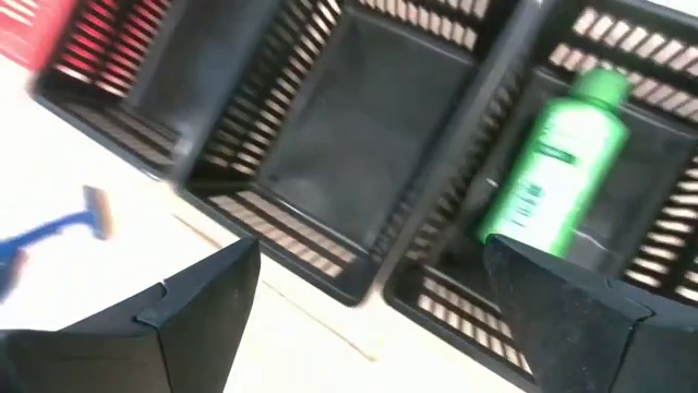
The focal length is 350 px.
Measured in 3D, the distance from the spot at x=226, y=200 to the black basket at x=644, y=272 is 21 centimetres.
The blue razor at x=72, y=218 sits 26 centimetres from the camera.
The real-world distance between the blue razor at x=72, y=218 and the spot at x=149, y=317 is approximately 26 centimetres.
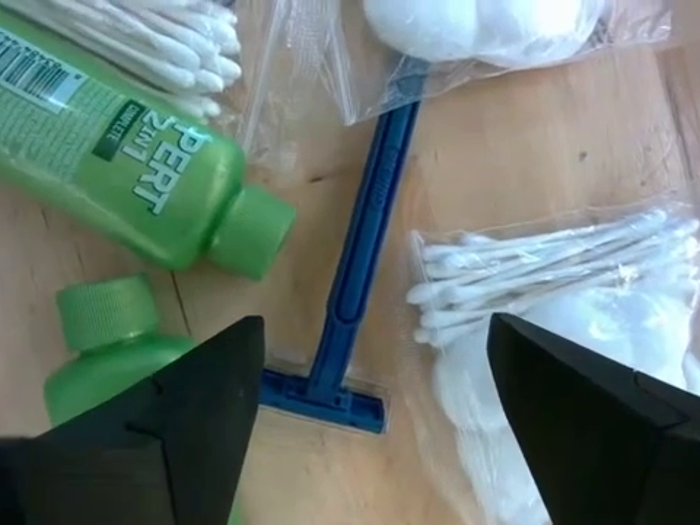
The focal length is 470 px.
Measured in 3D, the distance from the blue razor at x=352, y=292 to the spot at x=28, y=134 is 9 centimetres.
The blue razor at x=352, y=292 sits 13 centimetres from the camera.
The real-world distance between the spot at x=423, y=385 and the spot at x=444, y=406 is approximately 1 centimetre.
